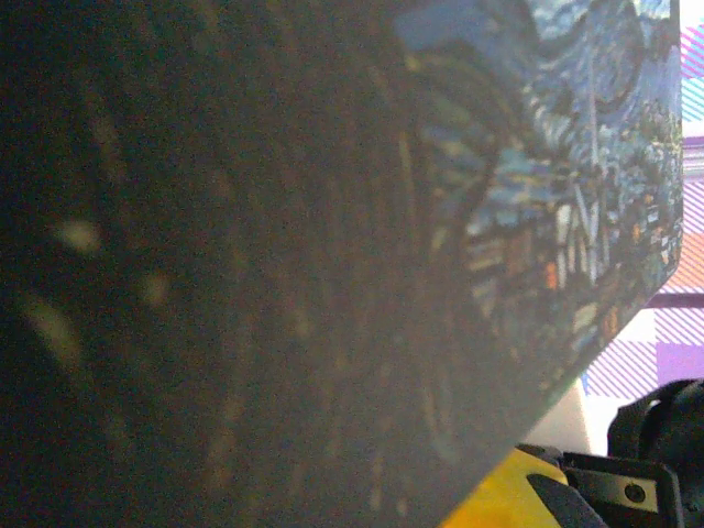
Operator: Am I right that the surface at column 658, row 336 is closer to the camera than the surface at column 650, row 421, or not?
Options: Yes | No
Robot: No
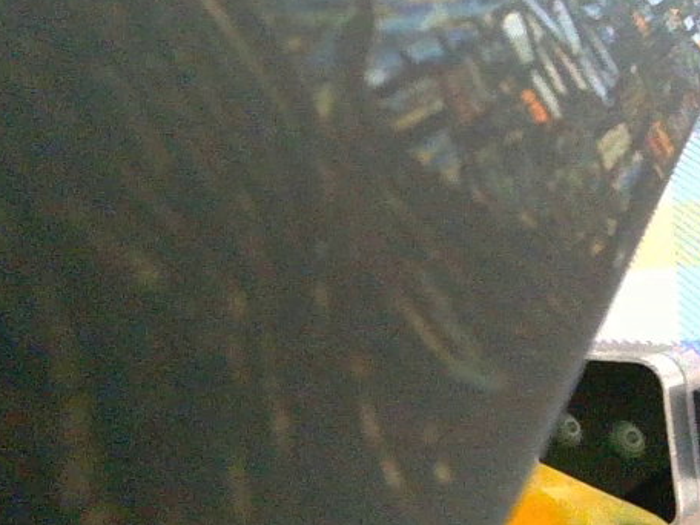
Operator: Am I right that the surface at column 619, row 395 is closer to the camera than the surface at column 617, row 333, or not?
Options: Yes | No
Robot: Yes
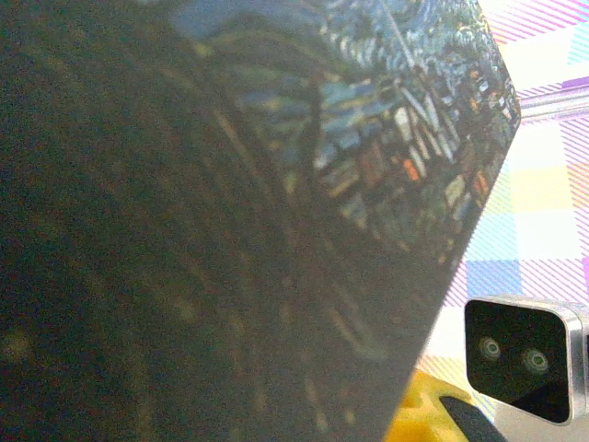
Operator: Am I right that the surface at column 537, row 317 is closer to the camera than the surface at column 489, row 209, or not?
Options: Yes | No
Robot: Yes
